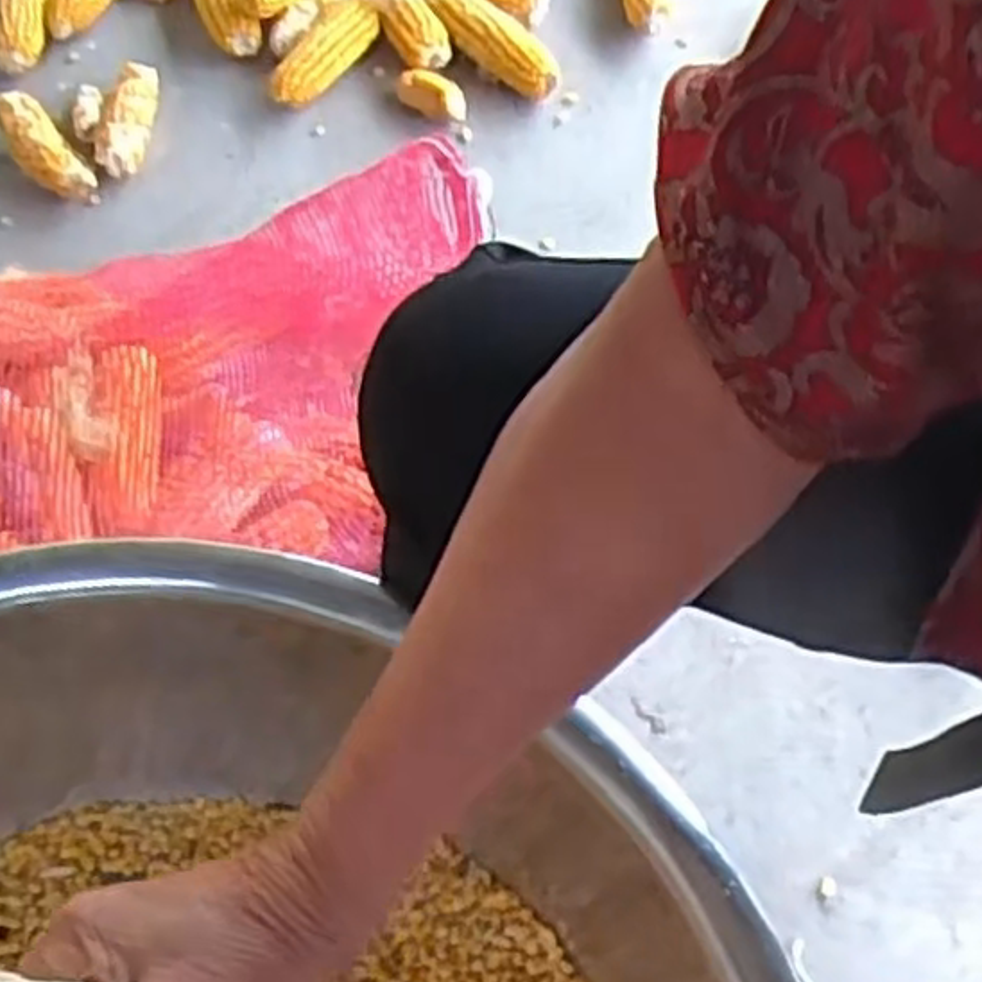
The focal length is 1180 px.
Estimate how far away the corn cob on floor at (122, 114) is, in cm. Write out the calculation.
Opposite edges: (144, 65), (109, 178)
Real span ≈ 10.6 cm
Span in pixels = sqrt((144 - 109)^2 + (178 - 65)^2) = 118 px
Depth = focal length * real span / span in pixels = 1180 * 10.6 / 118 = 106.0 cm
